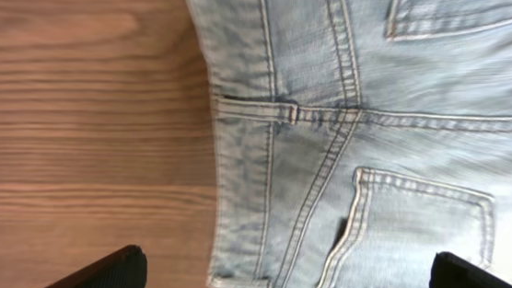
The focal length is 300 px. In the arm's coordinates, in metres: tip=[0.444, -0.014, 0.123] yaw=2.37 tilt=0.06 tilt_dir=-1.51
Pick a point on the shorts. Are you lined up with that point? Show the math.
Shorts: pixel (381, 129)
Where the gripper would land: (297, 132)
Error right in the picture ~ 0.058 m
Error up in the picture ~ 0.005 m
Picture right, in the arm's axes = (cos(yaw), sin(yaw)) = (cos(2.37), sin(2.37)) = (-0.717, 0.697)
Picture up, in the arm's axes = (-sin(yaw), cos(yaw)) = (-0.697, -0.717)
Move = error right * picture right + error up * picture up = 0.058 * (-0.717, 0.697) + 0.005 * (-0.697, -0.717) = (-0.045, 0.037) m
Target = tip + move = (0.444, -0.014) + (-0.045, 0.037) = (0.399, 0.023) m
Length of the move = sqrt((-0.045)**2 + 0.037**2) = 0.058 m
Lined up (within 0.02 m)? 0.058 >= 0.02, so no
